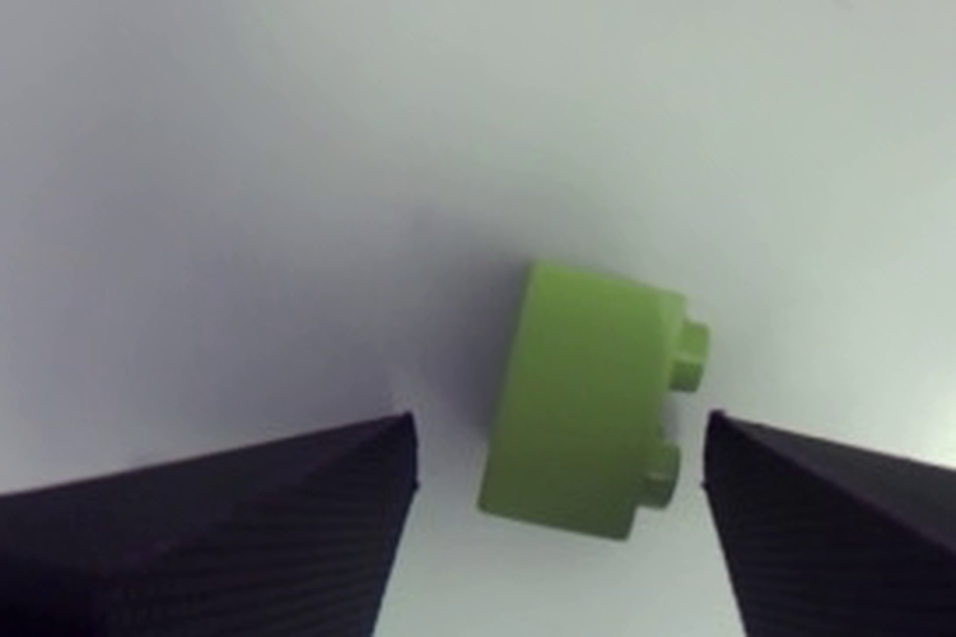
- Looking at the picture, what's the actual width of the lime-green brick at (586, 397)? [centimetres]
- 2.1 centimetres.
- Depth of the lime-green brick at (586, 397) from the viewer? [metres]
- 0.094 metres.
